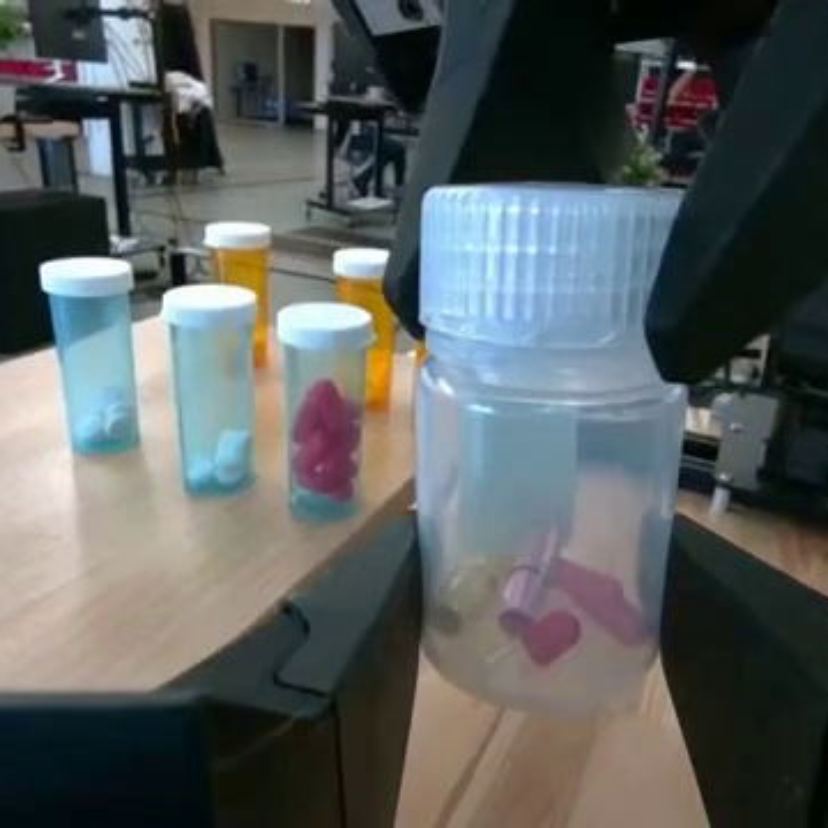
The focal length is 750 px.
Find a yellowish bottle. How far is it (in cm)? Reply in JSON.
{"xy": [238, 240], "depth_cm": 31.6}
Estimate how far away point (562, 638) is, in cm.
9.2
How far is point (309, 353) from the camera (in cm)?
20.7
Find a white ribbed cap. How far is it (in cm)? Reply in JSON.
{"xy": [539, 251], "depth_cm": 8.0}
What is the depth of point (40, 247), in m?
2.932
